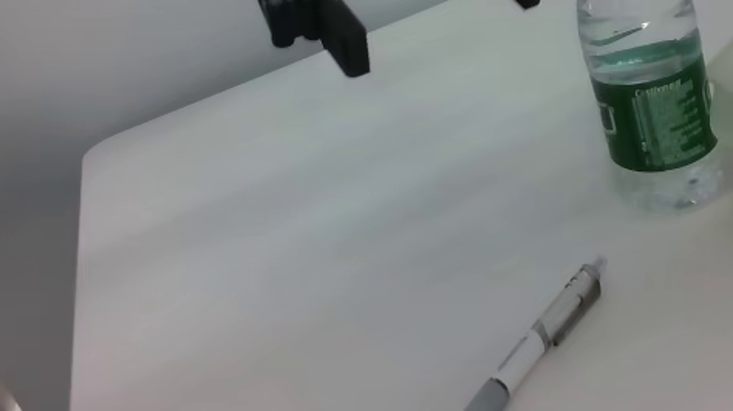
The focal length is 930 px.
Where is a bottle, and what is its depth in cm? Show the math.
Position in the image: (637, 17)
Endpoints: (584, 55), (698, 34)
Size in the image = sqrt((698 - 584)^2 + (55 - 34)^2) = 116 px
Real size: about 5.7 cm
Distance from the camera = focal length * real size / size in the image = 930 * 5.7 / 116 = 45.7 cm
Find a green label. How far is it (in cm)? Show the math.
Position in the image: (657, 121)
Endpoints: (605, 132), (709, 108)
Size in the image = sqrt((709 - 605)^2 + (132 - 108)^2) = 107 px
Real size: about 5.4 cm
Distance from the camera = focal length * real size / size in the image = 930 * 5.4 / 107 = 46.9 cm
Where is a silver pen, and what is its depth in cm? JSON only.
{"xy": [582, 291], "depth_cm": 45.4}
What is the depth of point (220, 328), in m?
0.526
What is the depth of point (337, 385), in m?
0.456
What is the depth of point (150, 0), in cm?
83.0
